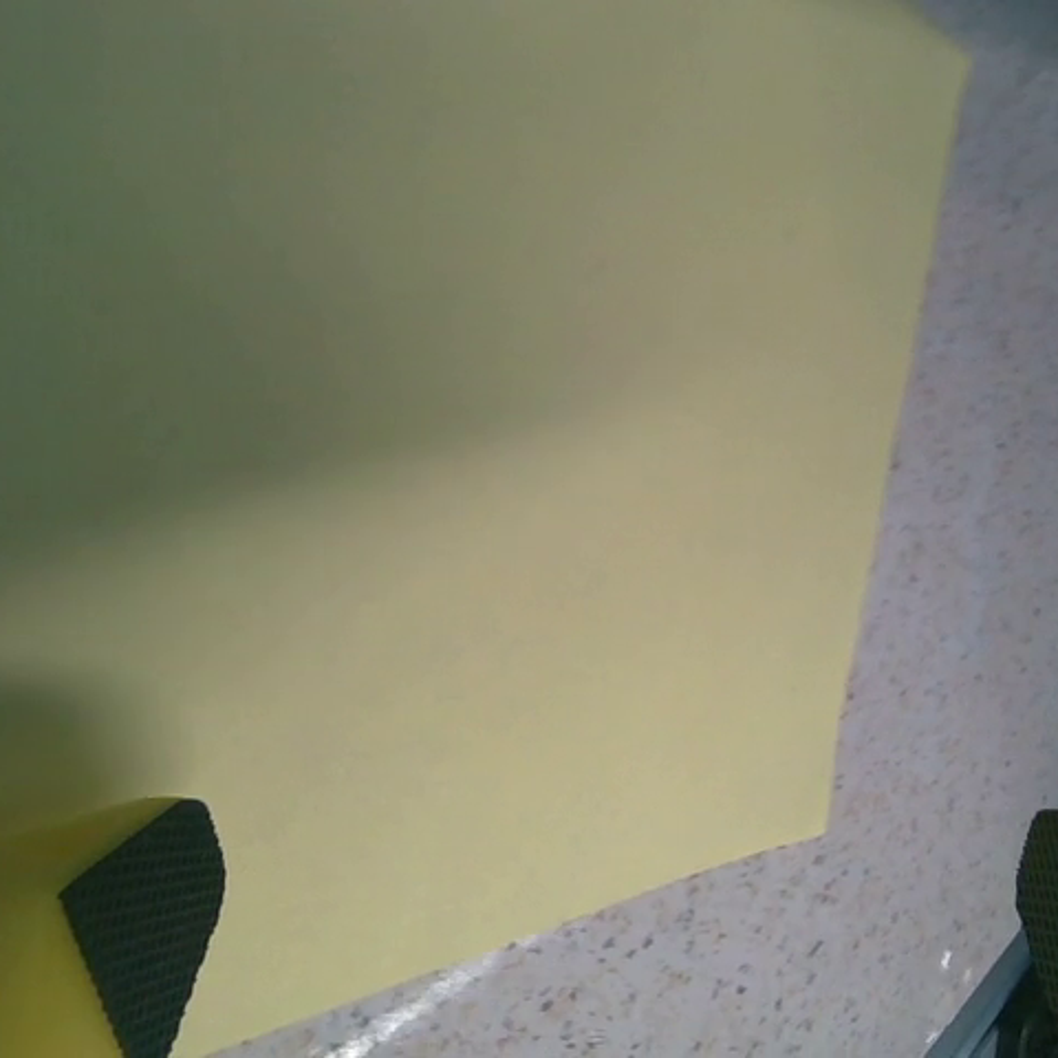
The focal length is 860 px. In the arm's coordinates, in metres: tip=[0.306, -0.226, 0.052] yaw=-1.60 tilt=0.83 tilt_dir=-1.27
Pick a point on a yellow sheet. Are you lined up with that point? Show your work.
Yellow sheet: pixel (408, 380)
Spot straight below the gripper: (400, 716)
Error right in the picture ≈ 0.005 m
Error up in the picture ≈ 0.047 m
Picture right, in the arm's axes = (cos(yaw), sin(yaw)) = (cos(-1.60), sin(-1.60)) = (-0.029, -1.000)
Picture up, in the arm's axes = (-sin(yaw), cos(yaw)) = (1.000, -0.029)
Move = error right × picture right + error up × picture up = 0.005 × (-0.029, -1.000) + 0.047 × (1.000, -0.029) = (0.047, -0.006) m
Target = tip + move = (0.306, -0.226) + (0.047, -0.006) = (0.353, -0.232) m
Distance to move = √(0.047² + (-0.006)²) = 0.047 m
Lined up (within 0.02 m)? 0.047 ≥ 0.02, so no
